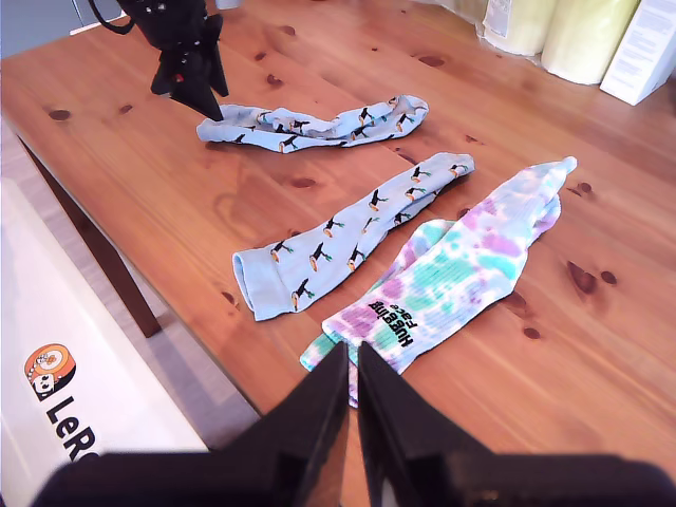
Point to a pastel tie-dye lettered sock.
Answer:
[459, 265]

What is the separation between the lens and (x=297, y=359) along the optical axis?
411 millimetres

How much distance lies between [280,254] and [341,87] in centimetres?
32.5

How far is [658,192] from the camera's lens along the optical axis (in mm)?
545

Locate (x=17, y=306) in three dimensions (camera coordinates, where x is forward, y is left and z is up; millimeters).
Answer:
(424, 290, -44)

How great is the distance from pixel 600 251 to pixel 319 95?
408 mm

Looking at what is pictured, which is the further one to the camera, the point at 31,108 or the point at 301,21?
the point at 301,21

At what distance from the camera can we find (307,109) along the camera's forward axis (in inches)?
25.41

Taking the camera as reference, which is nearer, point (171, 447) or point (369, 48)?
point (171, 447)

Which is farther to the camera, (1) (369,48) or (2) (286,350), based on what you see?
(1) (369,48)

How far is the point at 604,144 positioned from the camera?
601 millimetres

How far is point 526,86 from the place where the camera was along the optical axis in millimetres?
684

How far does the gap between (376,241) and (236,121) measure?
0.887ft

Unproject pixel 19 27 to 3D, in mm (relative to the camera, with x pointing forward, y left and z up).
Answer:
(1750, 1200, 842)

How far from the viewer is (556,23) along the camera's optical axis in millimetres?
672

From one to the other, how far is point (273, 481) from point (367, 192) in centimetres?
50.1

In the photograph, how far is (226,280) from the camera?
465 mm

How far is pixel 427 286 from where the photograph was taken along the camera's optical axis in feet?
1.448
